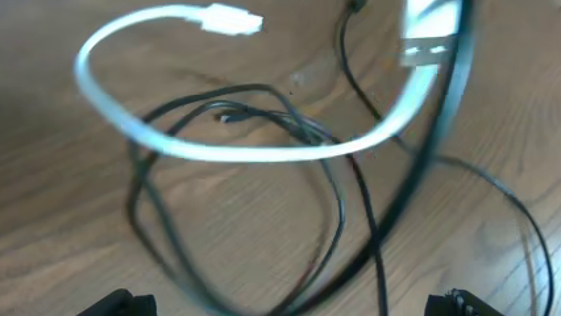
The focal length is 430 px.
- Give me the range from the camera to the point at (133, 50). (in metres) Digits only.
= 0.347
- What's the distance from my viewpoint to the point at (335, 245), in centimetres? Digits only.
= 35.0
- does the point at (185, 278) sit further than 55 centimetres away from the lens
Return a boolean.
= false
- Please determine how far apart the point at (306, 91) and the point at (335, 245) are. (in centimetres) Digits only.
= 14.5
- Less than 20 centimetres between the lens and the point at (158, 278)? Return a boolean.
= false
